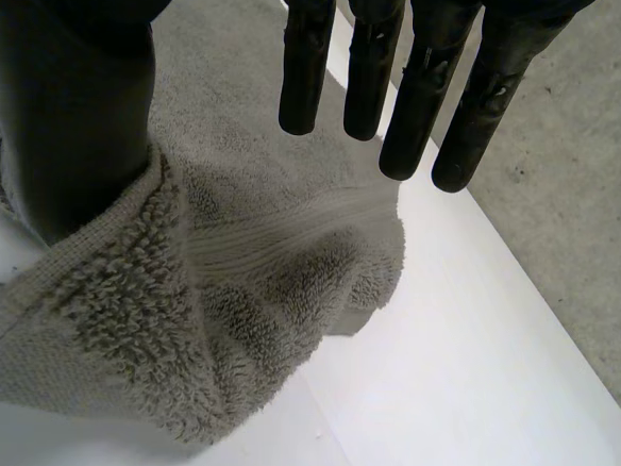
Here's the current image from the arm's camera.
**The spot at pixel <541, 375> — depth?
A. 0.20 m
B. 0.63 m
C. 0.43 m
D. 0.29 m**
C. 0.43 m

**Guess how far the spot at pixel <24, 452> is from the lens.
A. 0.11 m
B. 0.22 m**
A. 0.11 m

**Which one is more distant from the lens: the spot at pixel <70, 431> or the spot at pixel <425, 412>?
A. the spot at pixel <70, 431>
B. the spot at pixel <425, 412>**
B. the spot at pixel <425, 412>

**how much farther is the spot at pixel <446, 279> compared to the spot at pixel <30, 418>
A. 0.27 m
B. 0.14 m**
A. 0.27 m

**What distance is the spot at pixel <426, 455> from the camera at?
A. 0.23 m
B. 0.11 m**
A. 0.23 m

